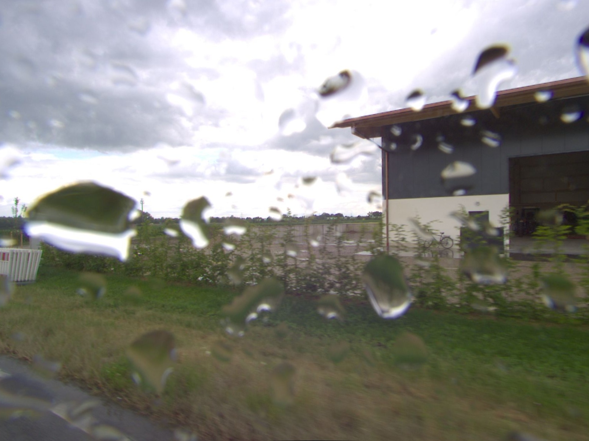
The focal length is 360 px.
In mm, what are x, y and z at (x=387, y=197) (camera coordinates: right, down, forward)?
(6166, -1439, 23613)

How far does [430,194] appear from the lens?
22194mm

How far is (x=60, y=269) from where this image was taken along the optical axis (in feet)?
46.5

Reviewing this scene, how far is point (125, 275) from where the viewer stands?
1212cm

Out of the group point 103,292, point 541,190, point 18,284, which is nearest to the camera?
point 103,292

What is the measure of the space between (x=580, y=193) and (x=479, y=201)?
22.9m

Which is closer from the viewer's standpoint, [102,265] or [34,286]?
[34,286]

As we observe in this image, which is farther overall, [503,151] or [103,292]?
[503,151]

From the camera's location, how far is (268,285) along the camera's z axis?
8.95m

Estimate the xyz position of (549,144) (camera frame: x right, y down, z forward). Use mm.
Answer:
(13576, -3906, 18643)

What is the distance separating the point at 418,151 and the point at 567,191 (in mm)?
23767

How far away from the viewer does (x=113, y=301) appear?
8696mm

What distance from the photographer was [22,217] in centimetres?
2446

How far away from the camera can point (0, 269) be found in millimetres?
12797

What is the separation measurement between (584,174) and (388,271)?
38991 millimetres

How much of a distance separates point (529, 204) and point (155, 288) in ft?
130

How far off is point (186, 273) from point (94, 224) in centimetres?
590

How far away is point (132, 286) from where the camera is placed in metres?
10.8

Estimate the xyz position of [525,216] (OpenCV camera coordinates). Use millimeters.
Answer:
(20427, -336, 30830)

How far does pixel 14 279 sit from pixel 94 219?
10.1 feet

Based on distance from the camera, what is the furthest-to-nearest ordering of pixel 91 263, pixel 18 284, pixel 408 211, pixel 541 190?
pixel 541 190 → pixel 408 211 → pixel 91 263 → pixel 18 284

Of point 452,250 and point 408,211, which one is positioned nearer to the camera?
point 452,250

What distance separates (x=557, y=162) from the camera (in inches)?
1414
